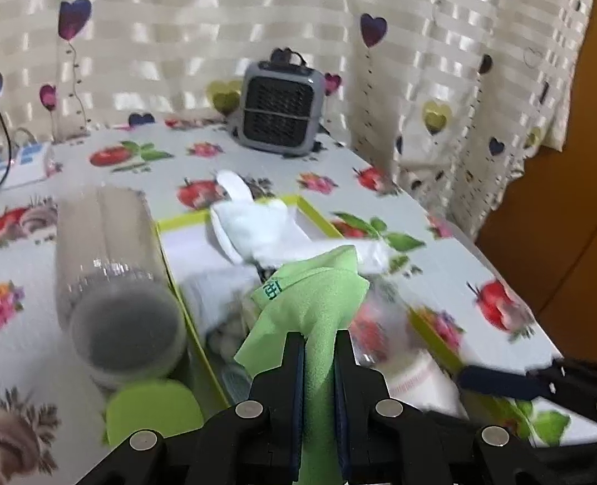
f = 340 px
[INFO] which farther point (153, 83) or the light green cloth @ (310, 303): point (153, 83)
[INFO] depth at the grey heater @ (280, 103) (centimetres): 45
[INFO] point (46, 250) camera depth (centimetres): 27
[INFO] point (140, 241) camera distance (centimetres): 23
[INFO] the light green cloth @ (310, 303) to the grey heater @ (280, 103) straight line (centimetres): 39
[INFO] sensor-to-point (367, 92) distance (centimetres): 60
